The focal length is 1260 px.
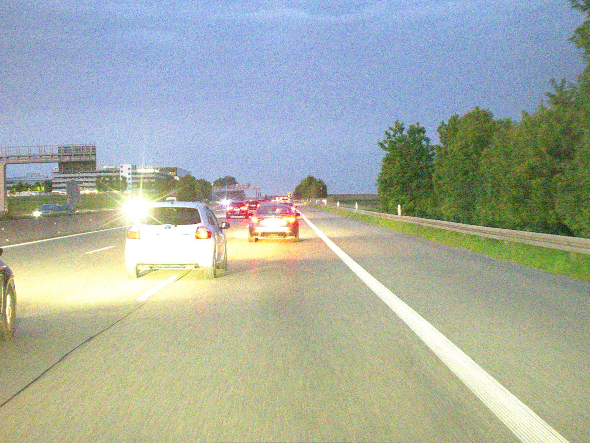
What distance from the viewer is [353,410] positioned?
937cm

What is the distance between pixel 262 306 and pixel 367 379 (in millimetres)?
7635

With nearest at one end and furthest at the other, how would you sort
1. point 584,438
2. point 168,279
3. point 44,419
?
point 584,438 < point 44,419 < point 168,279

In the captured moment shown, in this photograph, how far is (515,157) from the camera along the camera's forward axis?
48.2 m

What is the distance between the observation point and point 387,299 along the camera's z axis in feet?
64.9

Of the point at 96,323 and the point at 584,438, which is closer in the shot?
the point at 584,438

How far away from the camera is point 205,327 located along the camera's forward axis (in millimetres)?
15309

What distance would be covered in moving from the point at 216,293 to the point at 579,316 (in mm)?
6550

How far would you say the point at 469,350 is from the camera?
13.0 m

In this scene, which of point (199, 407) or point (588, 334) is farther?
point (588, 334)

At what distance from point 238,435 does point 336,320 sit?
8121 millimetres

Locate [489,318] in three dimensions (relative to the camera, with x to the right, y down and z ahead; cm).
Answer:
(255, 126, 1654)

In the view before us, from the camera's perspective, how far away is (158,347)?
1334 cm

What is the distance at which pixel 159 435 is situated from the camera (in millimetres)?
8330

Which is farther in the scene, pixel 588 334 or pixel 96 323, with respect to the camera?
pixel 96 323

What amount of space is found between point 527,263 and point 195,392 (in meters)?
21.5

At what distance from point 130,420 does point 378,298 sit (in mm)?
11208

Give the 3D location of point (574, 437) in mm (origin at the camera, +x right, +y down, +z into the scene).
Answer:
(1820, 1397, 8230)

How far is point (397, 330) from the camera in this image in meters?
15.0

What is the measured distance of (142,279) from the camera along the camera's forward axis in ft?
80.3

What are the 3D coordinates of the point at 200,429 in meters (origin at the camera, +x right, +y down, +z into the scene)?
(-0.64, 1.40, 8.56)

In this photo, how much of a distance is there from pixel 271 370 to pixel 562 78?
36.4 metres

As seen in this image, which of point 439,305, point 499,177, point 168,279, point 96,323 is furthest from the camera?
point 499,177
